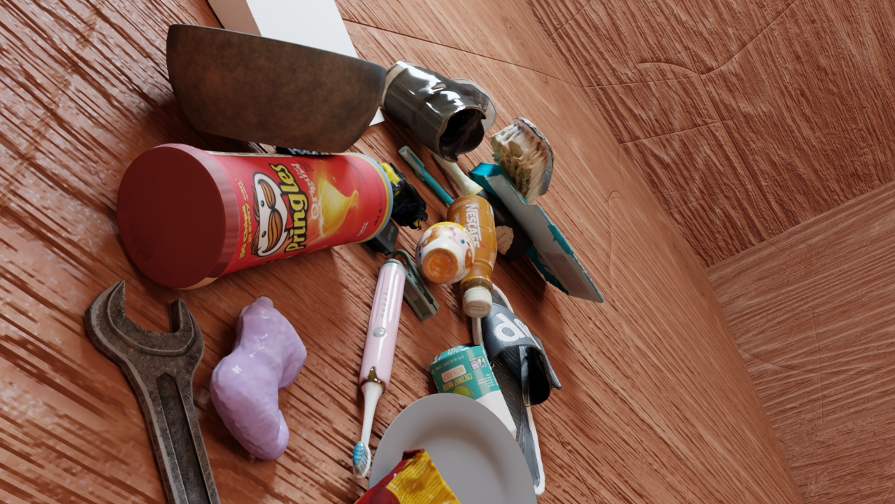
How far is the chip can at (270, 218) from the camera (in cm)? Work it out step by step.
Opposite edges: (117, 215), (390, 215)
True size across the line of sight ≈ 20.1 cm
Apparent size = 390 - 117 = 273 px
Focal length ≈ 640 px
Distance = focal length · true size / apparent size = 640 · 20.1 / 273 = 47.1 cm
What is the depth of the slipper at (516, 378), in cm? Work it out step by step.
Opposite edges: (474, 319), (543, 493)
True size across the line of sight ≈ 20.6 cm
Apparent size = √((543 - 474)² + (493 - 319)²) = 187 px
Distance = focal length · true size / apparent size = 640 · 20.6 / 187 = 70.5 cm
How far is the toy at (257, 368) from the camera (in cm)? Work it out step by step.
Opposite edges: (272, 301), (242, 446)
True size across the line of sight ≈ 9.5 cm
Apparent size = √((272 - 242)² + (446 - 301)²) = 148 px
Distance = focal length · true size / apparent size = 640 · 9.5 / 148 = 41.1 cm
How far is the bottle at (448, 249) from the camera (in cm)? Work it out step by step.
Opposite edges: (447, 221), (447, 284)
True size across the line of sight ≈ 6.6 cm
Apparent size = 284 - 221 = 63 px
Distance = focal length · true size / apparent size = 640 · 6.6 / 63 = 67.0 cm
